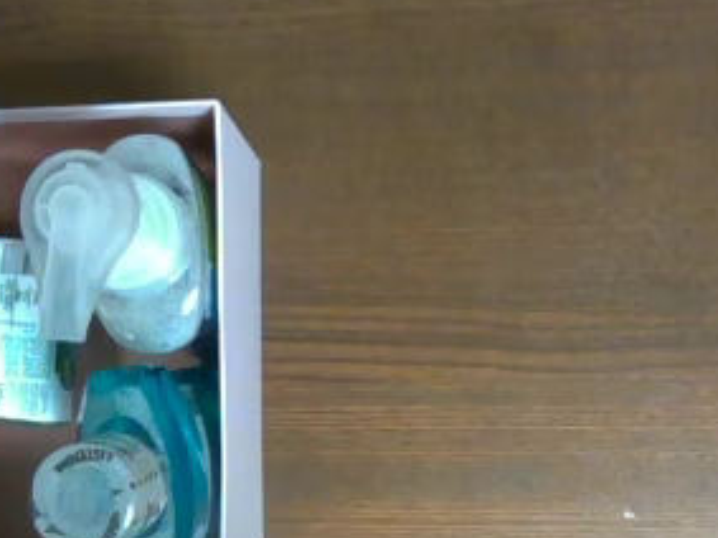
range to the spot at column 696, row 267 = 39.3 centimeters
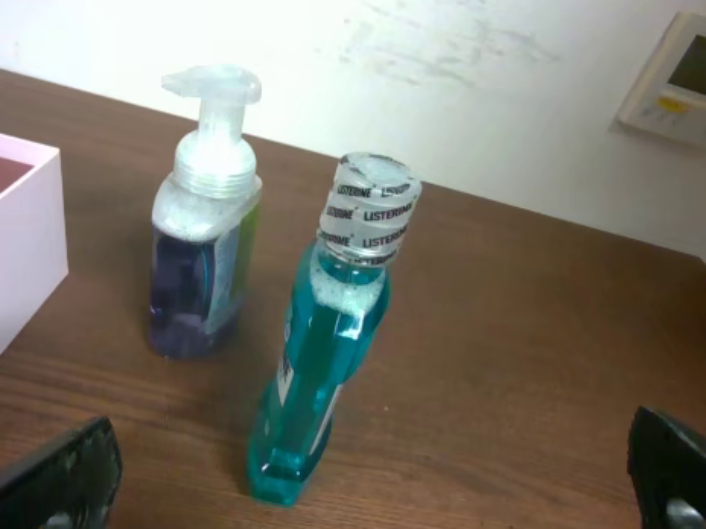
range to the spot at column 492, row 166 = 62.1 centimeters
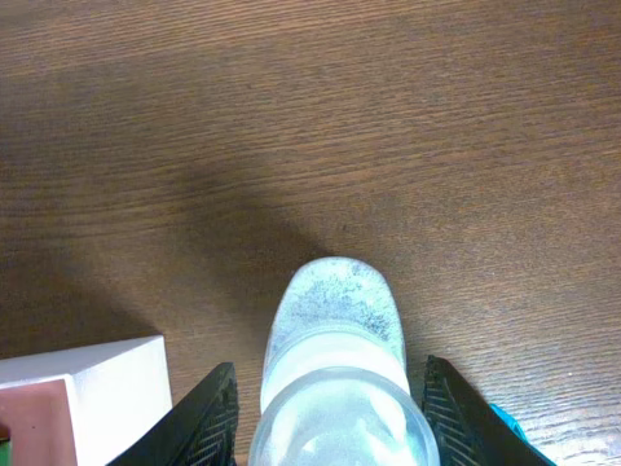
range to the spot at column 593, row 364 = 23.6 centimeters
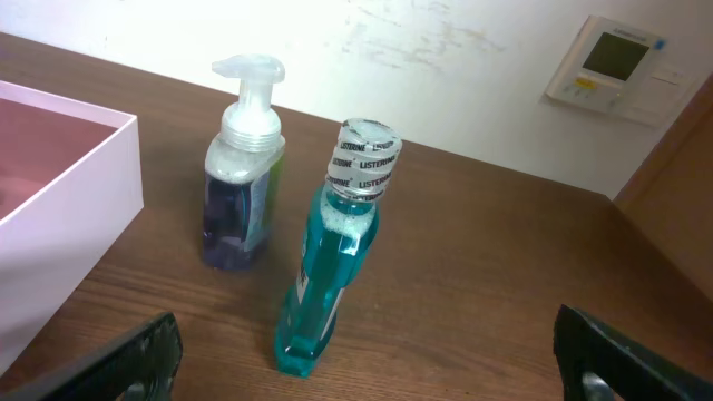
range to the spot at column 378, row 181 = 17.8 centimeters
